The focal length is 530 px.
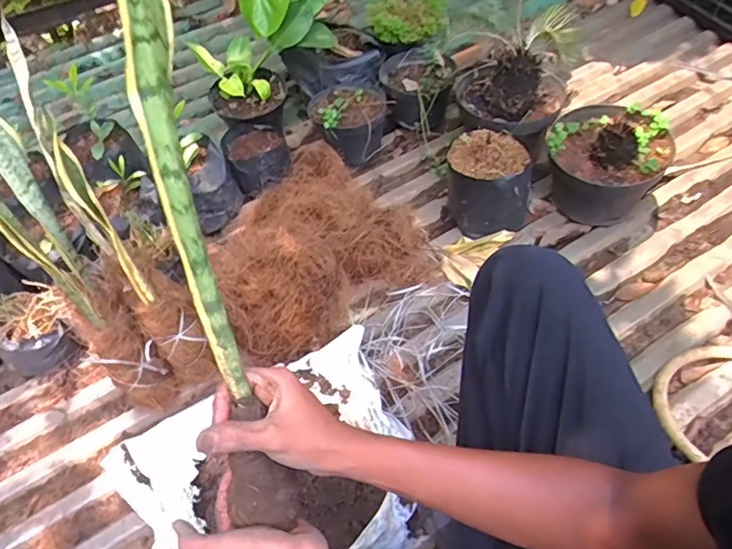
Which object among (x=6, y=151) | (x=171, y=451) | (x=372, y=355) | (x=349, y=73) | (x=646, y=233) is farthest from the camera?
(x=349, y=73)

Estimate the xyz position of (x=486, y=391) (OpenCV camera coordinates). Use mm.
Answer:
(126, 122, 551)

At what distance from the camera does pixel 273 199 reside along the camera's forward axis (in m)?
1.092

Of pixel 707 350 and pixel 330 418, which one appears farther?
pixel 707 350

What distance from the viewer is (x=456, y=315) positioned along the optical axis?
3.120 ft

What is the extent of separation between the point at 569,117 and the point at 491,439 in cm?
71.7

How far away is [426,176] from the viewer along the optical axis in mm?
1156

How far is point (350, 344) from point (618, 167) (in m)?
0.562

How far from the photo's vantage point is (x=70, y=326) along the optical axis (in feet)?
2.982

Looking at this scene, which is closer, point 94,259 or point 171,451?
point 171,451

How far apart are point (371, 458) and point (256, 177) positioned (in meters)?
0.773

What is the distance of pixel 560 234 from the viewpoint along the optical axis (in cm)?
103.5

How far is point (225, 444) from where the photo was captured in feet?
1.304

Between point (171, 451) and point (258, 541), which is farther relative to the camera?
point (171, 451)

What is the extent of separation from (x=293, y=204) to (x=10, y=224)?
0.484 meters

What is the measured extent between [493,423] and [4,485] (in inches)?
30.76

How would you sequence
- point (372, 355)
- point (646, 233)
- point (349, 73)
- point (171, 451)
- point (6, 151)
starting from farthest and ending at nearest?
1. point (349, 73)
2. point (646, 233)
3. point (372, 355)
4. point (171, 451)
5. point (6, 151)

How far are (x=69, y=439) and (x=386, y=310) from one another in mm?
588

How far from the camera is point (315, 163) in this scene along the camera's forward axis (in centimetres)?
111.7

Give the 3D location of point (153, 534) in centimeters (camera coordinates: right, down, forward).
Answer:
(-31.4, 38.5, 78.2)

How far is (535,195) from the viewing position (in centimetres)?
110.1

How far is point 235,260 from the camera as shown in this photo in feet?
3.028

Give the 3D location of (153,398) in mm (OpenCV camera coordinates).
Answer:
(-349, 204, 870)
